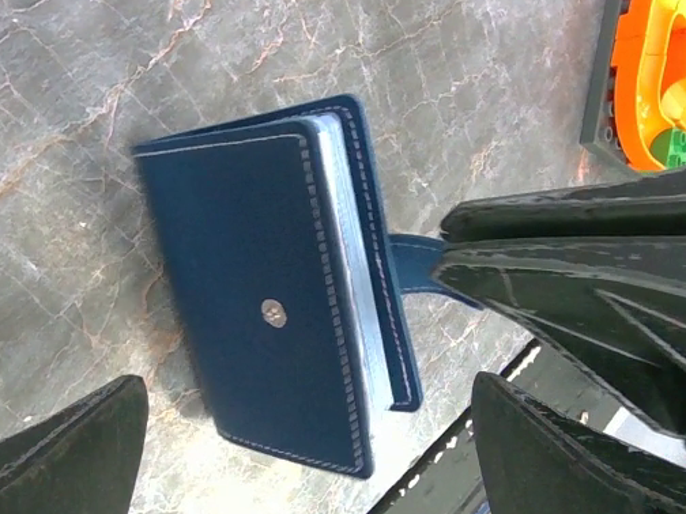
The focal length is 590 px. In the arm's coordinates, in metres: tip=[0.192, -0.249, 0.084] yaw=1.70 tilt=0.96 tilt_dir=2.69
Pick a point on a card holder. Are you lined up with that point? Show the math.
Card holder: pixel (274, 284)
Going straight down, the gripper lands at: (173, 344)
Error right in the image ≈ 0.007 m
Error up in the image ≈ 0.024 m
Image right, in the arm's axes = (cos(yaw), sin(yaw)) = (cos(1.70), sin(1.70)) = (-0.129, 0.992)
Image up, in the arm's axes = (-sin(yaw), cos(yaw)) = (-0.992, -0.129)
Move = error right × image right + error up × image up = 0.007 × (-0.129, 0.992) + 0.024 × (-0.992, -0.129) = (-0.025, 0.004) m
Goal = tip + move = (0.192, -0.249) + (-0.025, 0.004) = (0.167, -0.245) m
Length of the move = √((-0.025)² + 0.004²) = 0.025 m
Lined up (within 0.02 m)? 0.025 ≥ 0.02, so no
